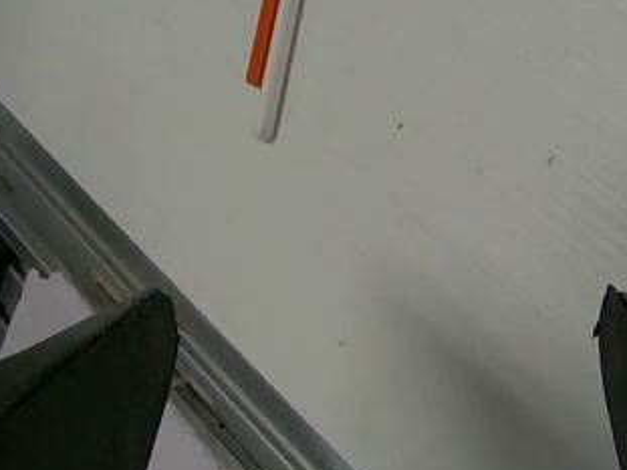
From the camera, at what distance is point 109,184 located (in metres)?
0.355

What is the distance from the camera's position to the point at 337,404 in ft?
0.937

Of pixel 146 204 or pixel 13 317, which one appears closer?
pixel 146 204

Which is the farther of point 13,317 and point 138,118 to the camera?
point 13,317

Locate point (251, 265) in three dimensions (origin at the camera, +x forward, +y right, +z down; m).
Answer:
(0.306, -0.023, 0.011)

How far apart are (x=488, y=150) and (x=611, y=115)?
1.56 inches

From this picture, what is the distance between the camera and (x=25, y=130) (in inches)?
15.87

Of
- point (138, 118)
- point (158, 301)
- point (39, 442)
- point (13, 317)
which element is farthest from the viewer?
point (13, 317)

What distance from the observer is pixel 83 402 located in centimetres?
11.4

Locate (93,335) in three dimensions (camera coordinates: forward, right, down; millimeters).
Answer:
(121, -32, 15)

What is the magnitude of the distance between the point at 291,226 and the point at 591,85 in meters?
0.122

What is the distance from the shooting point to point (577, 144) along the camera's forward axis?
0.715ft

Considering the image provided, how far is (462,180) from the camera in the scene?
0.243 m

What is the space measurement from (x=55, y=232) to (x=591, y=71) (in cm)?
27.7

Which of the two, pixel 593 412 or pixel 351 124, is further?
pixel 351 124

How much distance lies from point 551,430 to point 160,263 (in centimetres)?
17.9

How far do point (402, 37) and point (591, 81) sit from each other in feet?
0.217

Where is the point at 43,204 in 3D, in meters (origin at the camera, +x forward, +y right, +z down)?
(0.407, -0.131, -0.015)

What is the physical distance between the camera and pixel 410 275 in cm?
26.0

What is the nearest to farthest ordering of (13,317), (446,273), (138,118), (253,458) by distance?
(446,273) < (253,458) < (138,118) < (13,317)

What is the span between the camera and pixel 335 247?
0.914 ft

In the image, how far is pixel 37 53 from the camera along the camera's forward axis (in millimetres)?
381

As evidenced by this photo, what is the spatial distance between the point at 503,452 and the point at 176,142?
0.175m
